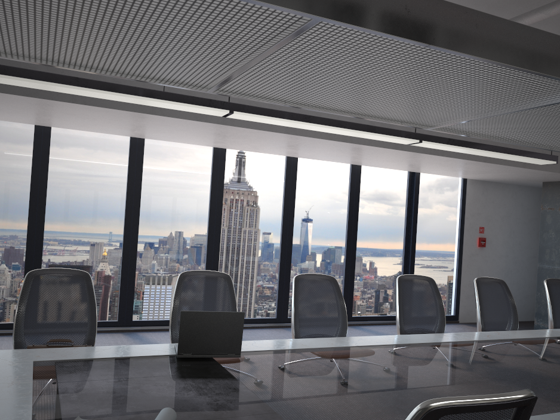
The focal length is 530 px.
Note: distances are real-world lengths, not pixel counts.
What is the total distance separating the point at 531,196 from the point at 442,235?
2.26 metres

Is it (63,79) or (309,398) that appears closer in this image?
(309,398)

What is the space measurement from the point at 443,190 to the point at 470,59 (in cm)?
722

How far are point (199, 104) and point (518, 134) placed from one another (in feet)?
8.09

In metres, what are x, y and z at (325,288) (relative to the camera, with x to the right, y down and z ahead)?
(0.36, 0.63, 4.22)

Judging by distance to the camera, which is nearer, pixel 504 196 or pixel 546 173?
pixel 546 173

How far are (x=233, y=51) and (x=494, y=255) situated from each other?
8504 millimetres

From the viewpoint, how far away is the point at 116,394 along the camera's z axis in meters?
2.36

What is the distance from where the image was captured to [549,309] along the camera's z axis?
5.22 m

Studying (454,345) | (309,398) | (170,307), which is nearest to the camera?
(309,398)

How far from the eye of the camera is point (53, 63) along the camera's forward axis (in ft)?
9.06

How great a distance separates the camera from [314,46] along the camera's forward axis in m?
2.26

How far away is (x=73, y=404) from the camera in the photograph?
2.21 meters

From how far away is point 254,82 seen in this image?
290 centimetres

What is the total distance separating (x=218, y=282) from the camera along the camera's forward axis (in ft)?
12.9

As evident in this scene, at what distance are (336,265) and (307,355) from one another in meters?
5.15

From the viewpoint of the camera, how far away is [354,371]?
2970mm

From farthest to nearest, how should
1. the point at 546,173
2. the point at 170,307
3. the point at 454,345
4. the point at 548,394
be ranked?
the point at 546,173 > the point at 170,307 > the point at 454,345 > the point at 548,394

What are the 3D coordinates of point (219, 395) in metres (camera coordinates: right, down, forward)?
(-0.28, 0.85, 2.42)

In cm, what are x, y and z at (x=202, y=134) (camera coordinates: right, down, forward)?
(-92, -89, 628)

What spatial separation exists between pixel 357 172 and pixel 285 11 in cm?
678

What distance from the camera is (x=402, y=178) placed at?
8.91 m

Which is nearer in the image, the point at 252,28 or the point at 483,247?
the point at 252,28
